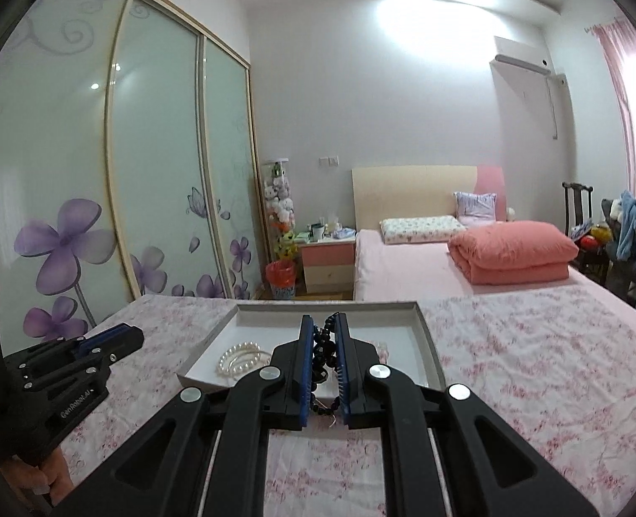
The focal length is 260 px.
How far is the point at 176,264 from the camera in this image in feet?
4.15

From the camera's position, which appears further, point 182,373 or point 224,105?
point 224,105

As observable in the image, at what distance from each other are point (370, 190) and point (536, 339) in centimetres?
203.1

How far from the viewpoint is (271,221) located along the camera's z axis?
7.469ft

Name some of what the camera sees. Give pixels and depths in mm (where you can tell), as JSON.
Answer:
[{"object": "black beaded bracelet", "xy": [323, 354]}, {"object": "shallow grey cardboard tray", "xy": [427, 342], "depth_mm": 318}]

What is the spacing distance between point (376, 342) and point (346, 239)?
5.650 feet

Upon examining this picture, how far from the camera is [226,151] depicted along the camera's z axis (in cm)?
176.4

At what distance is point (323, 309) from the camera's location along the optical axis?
1.435ft

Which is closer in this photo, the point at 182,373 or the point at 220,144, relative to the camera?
the point at 182,373

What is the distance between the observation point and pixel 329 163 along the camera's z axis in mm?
2225

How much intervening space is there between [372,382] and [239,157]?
7.286ft

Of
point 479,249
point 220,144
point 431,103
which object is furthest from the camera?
point 431,103

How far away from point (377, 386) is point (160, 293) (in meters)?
1.34

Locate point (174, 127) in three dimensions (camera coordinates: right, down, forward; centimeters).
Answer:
(-83.3, -75.1, 118.5)

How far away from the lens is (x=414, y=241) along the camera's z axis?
5.912 ft

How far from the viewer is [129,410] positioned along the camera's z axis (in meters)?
0.23

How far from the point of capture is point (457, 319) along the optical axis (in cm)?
38.9

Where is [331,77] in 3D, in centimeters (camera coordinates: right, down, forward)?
(11.1, -167.6, 196.7)
